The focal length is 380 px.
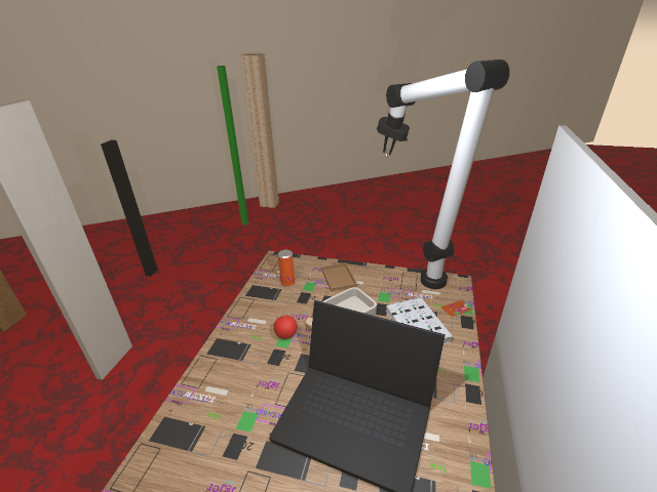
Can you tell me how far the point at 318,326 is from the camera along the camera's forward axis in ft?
3.377

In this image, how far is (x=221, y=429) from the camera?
936mm

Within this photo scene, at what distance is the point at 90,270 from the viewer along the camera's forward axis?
5.776 ft

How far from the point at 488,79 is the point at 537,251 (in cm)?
55.5

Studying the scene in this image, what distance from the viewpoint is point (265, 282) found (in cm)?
143.5

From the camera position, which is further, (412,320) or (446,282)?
(446,282)

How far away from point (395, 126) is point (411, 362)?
0.839 m

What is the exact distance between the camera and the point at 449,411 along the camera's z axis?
3.173ft

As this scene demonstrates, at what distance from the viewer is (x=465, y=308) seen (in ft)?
4.242

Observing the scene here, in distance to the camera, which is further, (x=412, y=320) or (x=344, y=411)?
(x=412, y=320)

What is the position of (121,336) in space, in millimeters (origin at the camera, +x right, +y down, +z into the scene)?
(-1090, 479, 2003)

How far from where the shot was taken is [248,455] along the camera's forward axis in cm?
88.1

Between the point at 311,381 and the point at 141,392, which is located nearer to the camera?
the point at 311,381

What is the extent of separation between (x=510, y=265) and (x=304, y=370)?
209.3cm

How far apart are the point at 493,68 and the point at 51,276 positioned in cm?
176.7

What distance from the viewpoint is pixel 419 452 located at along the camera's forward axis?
0.868 m

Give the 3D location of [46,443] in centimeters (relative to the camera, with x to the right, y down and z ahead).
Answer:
(-121.2, 85.0, 163.5)

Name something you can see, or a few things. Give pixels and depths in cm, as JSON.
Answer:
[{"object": "card", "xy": [456, 309], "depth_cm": 128.9}, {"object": "tray", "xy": [339, 277], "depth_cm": 144.9}, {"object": "laptop", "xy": [363, 397], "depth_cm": 99.2}, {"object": "can", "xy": [286, 268], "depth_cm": 136.2}]
